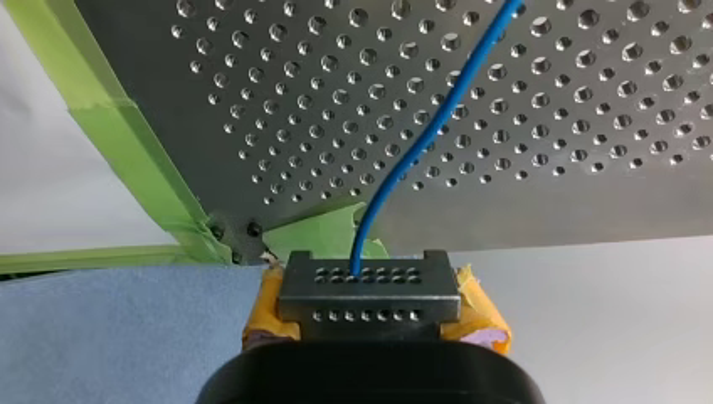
Operator: Where along the depth axis is the spot at pixel <105, 278>, counting from the camera? (in m)
Robot: 0.444 m
Operator: How far does the perforated table located at <589, 194> lie from the point of view of this shot? (in m)
Robot: 0.304 m
Operator: Work out how far the spot at pixel <126, 37> is from the camera's viewpoint. (in m)
Robot: 0.260 m
Operator: what is distance of the spot at pixel <609, 366> to the camera
(in m)
Robot: 0.478 m
Operator: From the camera's point of view, is the spot at pixel <411, 111> or the spot at pixel <7, 287> farther away?
Robot: The spot at pixel <7, 287>
